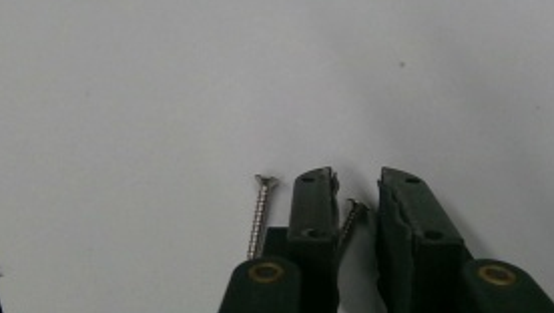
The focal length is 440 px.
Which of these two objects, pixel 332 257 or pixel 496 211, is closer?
pixel 332 257

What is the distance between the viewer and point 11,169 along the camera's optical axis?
0.450ft

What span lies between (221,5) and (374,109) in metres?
0.060

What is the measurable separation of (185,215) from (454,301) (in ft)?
0.250

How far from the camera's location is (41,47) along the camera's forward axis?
15.0cm

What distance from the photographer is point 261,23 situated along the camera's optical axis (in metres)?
0.136

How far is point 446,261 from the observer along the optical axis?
6.6 centimetres

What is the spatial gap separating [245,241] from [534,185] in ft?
0.245

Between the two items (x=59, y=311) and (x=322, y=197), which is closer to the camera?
(x=322, y=197)

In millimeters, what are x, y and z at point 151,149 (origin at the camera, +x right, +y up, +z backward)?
(-36, 2, -129)

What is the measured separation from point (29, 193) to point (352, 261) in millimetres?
96

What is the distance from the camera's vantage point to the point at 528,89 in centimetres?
11.2

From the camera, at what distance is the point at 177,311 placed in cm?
11.2

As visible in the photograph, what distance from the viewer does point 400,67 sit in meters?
0.121

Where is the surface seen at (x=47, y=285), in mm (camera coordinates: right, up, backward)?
(-62, -35, -122)

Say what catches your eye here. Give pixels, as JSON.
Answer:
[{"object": "longer screw", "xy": [259, 217]}]

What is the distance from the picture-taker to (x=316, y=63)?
127 millimetres

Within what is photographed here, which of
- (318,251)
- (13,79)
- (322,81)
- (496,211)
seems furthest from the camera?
(13,79)
